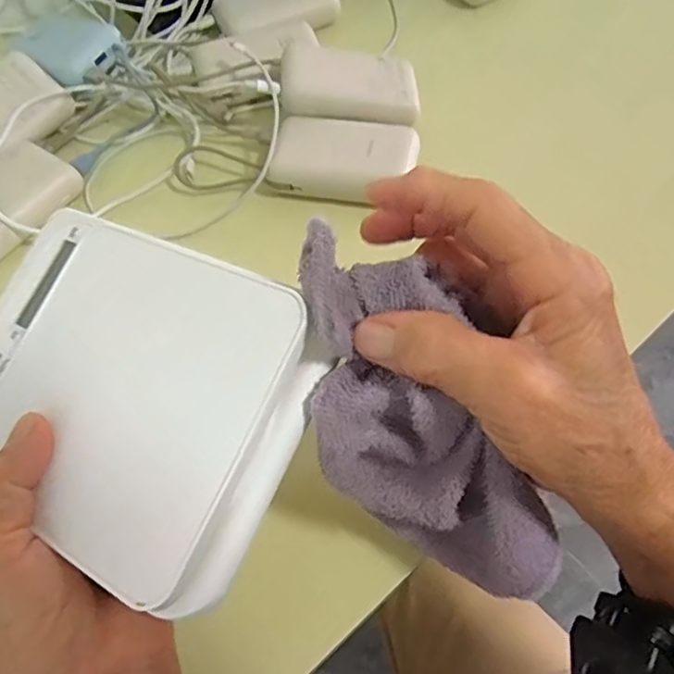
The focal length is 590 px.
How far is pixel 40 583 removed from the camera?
21.0 centimetres

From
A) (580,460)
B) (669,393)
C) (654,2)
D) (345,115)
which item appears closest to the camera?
(580,460)

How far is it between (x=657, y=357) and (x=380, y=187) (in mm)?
1106

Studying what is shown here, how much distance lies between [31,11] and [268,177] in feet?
1.21

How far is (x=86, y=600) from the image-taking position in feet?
0.70

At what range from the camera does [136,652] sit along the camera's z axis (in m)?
0.22

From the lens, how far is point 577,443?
7.60 inches

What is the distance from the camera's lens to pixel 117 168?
0.46 meters

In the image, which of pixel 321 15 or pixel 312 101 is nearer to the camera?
pixel 312 101

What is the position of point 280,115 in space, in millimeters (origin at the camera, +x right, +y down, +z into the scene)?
(-42, -163, 435)

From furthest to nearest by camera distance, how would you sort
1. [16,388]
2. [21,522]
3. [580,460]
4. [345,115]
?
[345,115]
[16,388]
[21,522]
[580,460]

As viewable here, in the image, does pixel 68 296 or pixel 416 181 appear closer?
pixel 416 181

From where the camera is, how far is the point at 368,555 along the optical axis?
0.30 metres

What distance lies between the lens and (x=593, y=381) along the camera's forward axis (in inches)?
7.57

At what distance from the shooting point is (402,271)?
221mm

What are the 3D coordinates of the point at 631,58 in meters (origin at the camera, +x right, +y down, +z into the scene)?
(0.275, -0.259, 0.552)

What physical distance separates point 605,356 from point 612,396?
0.01m

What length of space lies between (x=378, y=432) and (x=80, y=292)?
145 millimetres

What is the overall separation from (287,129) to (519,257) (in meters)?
0.27

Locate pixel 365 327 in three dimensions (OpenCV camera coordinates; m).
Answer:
(0.010, -0.004, 0.214)

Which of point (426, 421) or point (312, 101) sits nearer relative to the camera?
point (426, 421)

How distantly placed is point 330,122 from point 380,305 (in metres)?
0.25

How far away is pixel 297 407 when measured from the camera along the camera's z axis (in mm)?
228
